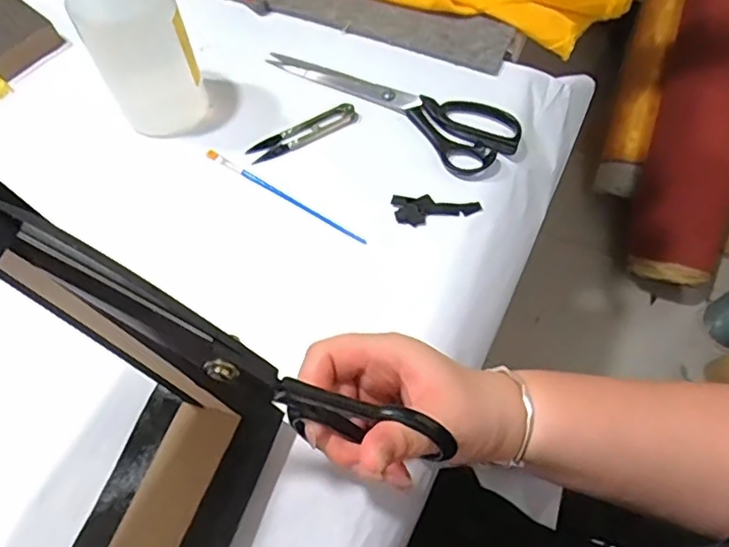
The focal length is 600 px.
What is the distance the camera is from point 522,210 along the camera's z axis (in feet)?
1.688

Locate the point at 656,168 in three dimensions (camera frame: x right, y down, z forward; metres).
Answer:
(0.593, -0.213, 1.215)

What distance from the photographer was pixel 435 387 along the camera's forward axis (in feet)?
1.056

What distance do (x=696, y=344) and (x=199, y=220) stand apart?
1023mm

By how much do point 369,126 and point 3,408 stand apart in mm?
369

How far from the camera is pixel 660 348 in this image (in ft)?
3.885

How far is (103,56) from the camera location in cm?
45.5

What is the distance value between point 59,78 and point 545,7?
464mm

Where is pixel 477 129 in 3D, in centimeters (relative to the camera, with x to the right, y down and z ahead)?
(9.7, -12.4, 51.3)

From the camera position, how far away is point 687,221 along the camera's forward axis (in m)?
1.225

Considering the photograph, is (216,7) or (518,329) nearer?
(216,7)

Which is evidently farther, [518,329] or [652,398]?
[518,329]

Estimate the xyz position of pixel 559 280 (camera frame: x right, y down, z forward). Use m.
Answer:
(0.416, 0.016, 1.272)

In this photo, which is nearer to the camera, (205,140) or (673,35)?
(205,140)

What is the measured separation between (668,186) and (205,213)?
109.8 centimetres

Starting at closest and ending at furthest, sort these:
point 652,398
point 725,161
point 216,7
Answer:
point 652,398 < point 216,7 < point 725,161

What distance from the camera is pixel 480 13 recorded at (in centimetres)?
58.1

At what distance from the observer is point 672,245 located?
1.229m

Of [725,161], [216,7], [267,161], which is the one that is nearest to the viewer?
[267,161]

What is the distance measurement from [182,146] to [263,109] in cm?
7.9

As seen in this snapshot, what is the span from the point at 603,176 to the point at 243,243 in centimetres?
99.7

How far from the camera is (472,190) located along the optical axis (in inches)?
19.51

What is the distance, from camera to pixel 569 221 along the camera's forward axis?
4.181 ft
